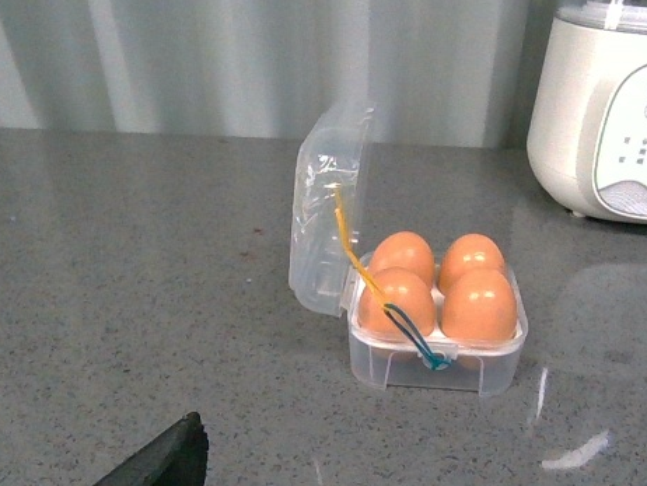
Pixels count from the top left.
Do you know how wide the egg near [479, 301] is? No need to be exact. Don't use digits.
Four centimetres.
